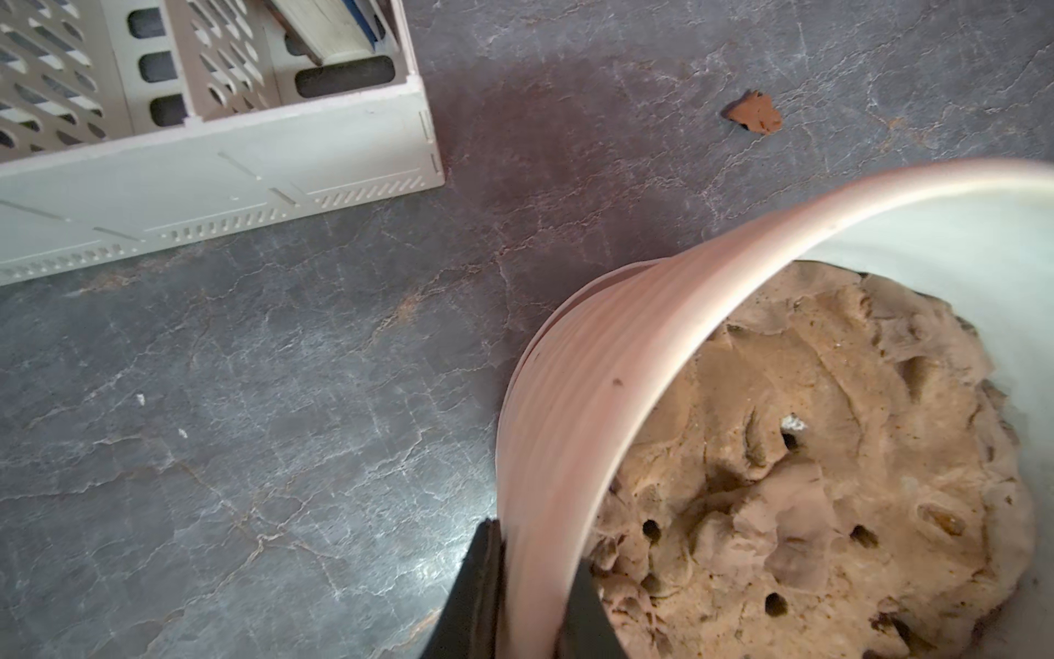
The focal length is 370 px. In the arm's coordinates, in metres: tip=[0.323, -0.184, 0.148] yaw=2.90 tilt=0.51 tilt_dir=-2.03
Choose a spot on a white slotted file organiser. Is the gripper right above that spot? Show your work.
White slotted file organiser: at (228, 166)
Going straight down, the gripper lands at: (523, 536)
Offset right in the image ≈ -0.116 m
Offset up in the image ≈ 0.116 m
Image right, in the arm's axes = (cos(yaw), sin(yaw)) = (cos(2.90), sin(2.90)) = (-0.971, 0.239)
Image up, in the arm's axes = (-sin(yaw), cos(yaw)) = (-0.239, -0.971)
Move = offset right × image right + offset up × image up = -0.116 × (-0.971, 0.239) + 0.116 × (-0.239, -0.971) = (0.085, -0.140) m
Target = tip + move = (0.323, -0.184) + (0.085, -0.140) = (0.408, -0.324) m
Length of the move = √(0.085² + (-0.140)²) = 0.164 m
Lined up (within 0.02 m)? 0.164 ≥ 0.02, so no
